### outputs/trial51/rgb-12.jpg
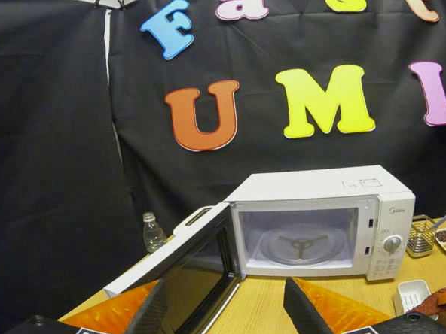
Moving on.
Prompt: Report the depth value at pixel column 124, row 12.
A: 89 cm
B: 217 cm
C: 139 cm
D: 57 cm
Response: A

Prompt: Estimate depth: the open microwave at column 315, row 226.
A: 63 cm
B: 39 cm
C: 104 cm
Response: A

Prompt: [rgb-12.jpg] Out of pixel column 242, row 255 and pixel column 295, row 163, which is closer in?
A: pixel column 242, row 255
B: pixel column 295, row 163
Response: A

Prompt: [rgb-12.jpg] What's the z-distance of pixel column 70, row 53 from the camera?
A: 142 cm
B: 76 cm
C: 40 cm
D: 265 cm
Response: B

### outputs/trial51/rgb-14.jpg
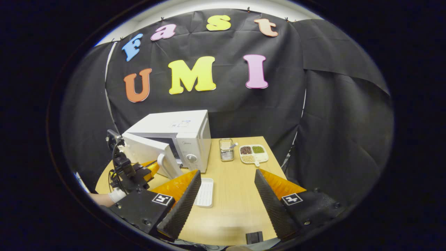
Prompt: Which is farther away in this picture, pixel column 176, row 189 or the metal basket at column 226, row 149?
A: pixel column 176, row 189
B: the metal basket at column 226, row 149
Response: B

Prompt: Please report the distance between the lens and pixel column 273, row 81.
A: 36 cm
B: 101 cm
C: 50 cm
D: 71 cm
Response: D

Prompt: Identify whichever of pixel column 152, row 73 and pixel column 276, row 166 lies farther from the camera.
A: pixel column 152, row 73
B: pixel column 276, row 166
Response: A

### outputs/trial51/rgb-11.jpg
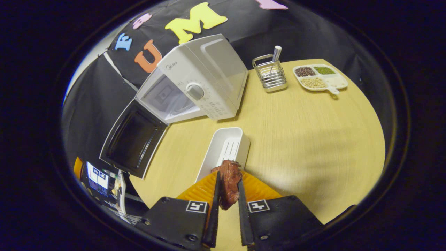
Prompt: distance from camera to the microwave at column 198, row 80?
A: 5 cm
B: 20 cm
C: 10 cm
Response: B

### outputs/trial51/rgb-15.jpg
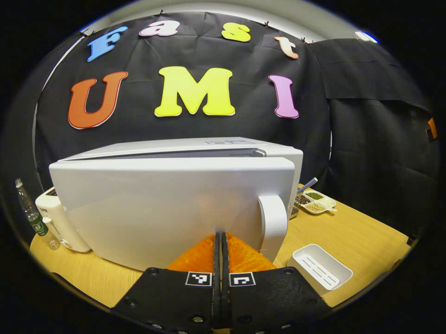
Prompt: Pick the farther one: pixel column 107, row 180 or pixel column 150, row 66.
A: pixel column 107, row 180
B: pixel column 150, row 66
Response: B

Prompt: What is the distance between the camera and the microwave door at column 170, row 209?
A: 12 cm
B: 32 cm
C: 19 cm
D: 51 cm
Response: A

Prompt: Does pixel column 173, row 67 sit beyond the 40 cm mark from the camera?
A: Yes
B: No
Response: A

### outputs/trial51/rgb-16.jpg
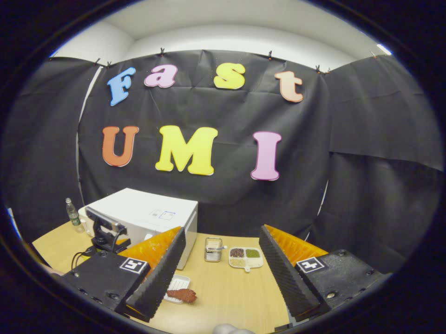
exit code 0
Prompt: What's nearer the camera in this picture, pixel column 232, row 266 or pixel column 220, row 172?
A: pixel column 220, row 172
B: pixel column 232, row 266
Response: B

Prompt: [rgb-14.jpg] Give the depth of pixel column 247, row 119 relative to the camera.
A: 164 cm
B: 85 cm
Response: B

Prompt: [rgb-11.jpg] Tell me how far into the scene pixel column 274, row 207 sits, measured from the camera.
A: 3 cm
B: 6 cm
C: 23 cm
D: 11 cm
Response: B

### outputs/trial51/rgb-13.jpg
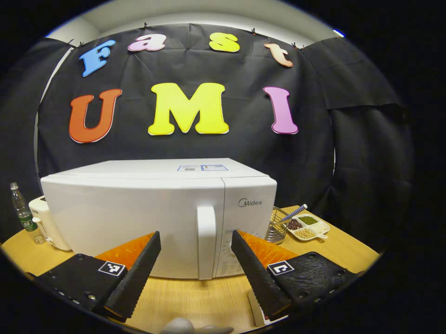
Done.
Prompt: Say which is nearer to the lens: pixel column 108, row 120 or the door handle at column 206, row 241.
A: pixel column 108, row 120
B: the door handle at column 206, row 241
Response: B

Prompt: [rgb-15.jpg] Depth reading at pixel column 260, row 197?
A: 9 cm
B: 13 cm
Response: B

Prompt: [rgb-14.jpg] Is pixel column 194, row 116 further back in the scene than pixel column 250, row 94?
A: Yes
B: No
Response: B

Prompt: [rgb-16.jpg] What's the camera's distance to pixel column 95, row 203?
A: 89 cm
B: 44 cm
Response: B

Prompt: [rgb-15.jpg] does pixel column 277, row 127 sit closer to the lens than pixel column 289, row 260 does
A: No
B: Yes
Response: A

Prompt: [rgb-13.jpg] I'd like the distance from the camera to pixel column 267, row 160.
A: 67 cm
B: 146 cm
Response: A

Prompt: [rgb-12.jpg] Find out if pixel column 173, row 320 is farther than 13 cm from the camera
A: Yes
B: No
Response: A

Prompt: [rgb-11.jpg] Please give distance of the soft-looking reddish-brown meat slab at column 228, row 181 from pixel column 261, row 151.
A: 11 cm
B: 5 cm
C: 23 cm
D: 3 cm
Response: A

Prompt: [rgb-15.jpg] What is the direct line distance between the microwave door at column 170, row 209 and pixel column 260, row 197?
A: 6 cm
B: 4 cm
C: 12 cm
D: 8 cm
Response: D

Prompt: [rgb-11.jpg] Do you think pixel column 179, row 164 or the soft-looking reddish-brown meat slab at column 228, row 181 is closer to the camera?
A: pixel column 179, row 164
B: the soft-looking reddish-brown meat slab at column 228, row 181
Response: B

